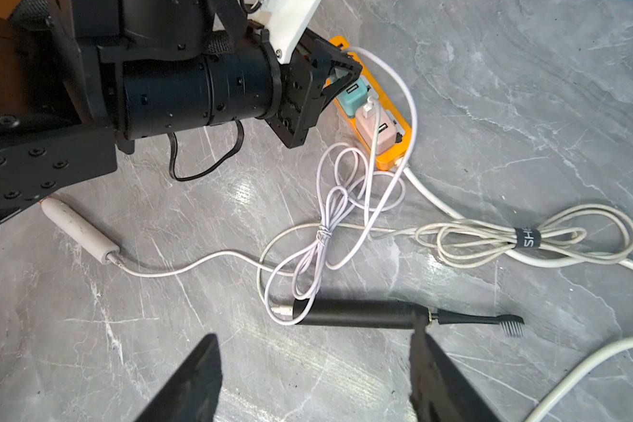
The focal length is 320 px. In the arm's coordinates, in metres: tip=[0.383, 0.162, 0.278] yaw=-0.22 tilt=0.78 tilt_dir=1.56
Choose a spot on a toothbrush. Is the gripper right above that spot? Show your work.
Toothbrush: pixel (356, 314)
Going straight down, the gripper lands at: (369, 294)
Error right in the image ~ -0.013 m
Error up in the image ~ -0.016 m
Image right, in the arm's axes = (cos(yaw), sin(yaw)) = (cos(-0.22), sin(-0.22)) = (0.976, -0.218)
Image up, in the arm's axes = (-sin(yaw), cos(yaw)) = (0.218, 0.976)
Move = error right * image right + error up * image up = -0.013 * (0.976, -0.218) + (-0.016) * (0.218, 0.976) = (-0.016, -0.013) m
Goal = tip + move = (0.383, 0.162) + (-0.016, -0.013) = (0.367, 0.149) m
Distance to move = sqrt((-0.016)**2 + (-0.013)**2) = 0.021 m
Lined up (within 0.02 m)? 0.021 >= 0.02, so no
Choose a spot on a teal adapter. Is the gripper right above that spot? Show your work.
Teal adapter: pixel (349, 96)
Going straight down, the gripper lands at: (369, 294)
Error right in the image ~ -0.008 m
Error up in the image ~ 0.179 m
Image right, in the arm's axes = (cos(yaw), sin(yaw)) = (cos(-0.22), sin(-0.22)) = (0.976, -0.218)
Image up, in the arm's axes = (-sin(yaw), cos(yaw)) = (0.218, 0.976)
Move = error right * image right + error up * image up = -0.008 * (0.976, -0.218) + 0.179 * (0.218, 0.976) = (0.031, 0.176) m
Goal = tip + move = (0.383, 0.162) + (0.031, 0.176) = (0.414, 0.338) m
Distance to move = sqrt(0.031**2 + 0.176**2) = 0.179 m
Lined up (within 0.02 m)? 0.179 >= 0.02, so no
